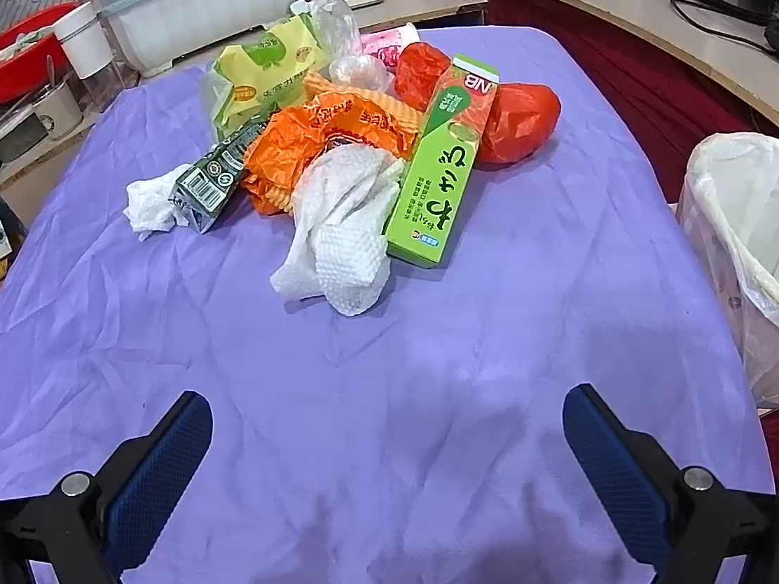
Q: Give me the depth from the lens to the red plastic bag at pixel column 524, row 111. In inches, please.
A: That's 12.1 inches.
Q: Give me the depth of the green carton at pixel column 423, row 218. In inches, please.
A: That's 10.7 inches.
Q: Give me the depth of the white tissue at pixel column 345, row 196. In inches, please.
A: That's 10.7 inches.
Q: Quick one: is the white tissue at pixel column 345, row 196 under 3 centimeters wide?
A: no
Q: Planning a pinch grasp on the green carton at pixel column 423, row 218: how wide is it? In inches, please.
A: The green carton at pixel column 423, row 218: about 1.6 inches.
